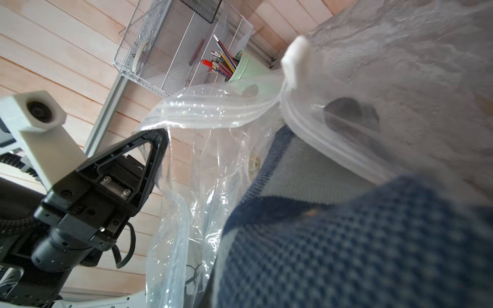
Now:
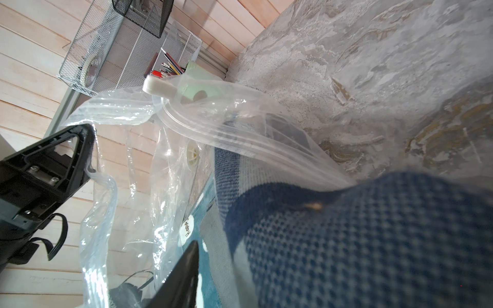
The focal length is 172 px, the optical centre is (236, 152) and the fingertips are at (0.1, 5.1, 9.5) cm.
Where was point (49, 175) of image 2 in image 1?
[120, 186]
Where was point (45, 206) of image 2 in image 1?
[117, 221]
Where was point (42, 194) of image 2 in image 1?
[114, 208]
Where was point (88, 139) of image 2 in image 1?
[162, 146]
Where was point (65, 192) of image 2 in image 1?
[137, 207]
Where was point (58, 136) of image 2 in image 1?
[131, 142]
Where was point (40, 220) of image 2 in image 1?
[115, 240]
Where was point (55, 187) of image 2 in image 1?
[127, 201]
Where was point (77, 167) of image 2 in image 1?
[150, 179]
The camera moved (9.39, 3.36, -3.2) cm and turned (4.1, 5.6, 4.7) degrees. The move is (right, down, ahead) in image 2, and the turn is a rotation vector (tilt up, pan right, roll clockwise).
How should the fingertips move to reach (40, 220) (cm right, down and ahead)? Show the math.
Same point in image 1: (115, 240)
Lens distortion: small
Without the rotation = (115, 240) rotated by (-4.1, -5.6, -4.7) degrees = (91, 276)
Parallax in y = 276 − 220 = 56 px
Pixels from centre = 276 − 152 = 124 px
Depth = (focal length × move down − pixels from centre × move ahead) / parallax = (172 × 3.36 − 124 × (-3.2)) / 56 = (577.92 − (-396.8)) / 56 = 974.72 / 56 = 17.4 cm
Right of the camera ≈ -19.8 cm
Down from the camera ≈ 6.5 cm
Offset = (right, down, depth) − fingertips = (-19.8, 6.5, 17.4) − (0.1, 5.1, 9.5) = (-19.9, 1.4, 7.9) cm
Between the fingers? no
